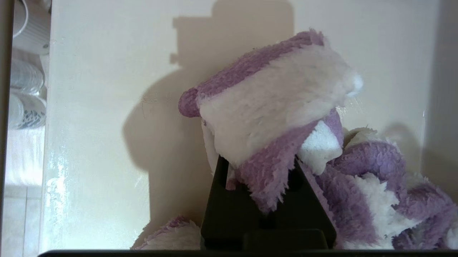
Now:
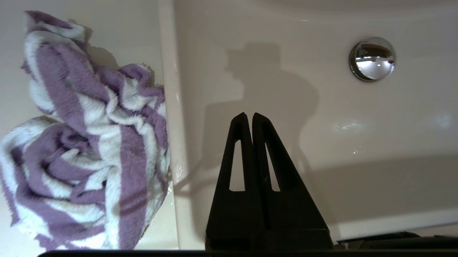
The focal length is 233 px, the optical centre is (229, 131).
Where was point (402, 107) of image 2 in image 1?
out of view
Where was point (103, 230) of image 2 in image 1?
out of view
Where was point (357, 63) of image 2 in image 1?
out of view
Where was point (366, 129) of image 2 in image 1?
out of view
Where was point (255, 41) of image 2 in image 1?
out of view
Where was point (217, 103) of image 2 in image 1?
out of view
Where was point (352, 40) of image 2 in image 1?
out of view
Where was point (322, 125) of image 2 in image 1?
out of view
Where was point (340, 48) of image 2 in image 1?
out of view
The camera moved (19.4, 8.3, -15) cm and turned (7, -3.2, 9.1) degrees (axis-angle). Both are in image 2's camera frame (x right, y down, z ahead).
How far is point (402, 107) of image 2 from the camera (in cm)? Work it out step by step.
Match in image 1: out of view, so can't triangulate
Depth by eye ≈ 33.5 cm
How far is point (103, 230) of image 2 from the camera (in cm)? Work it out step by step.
Match in image 1: out of view, so can't triangulate
Depth by eye ≈ 23.1 cm
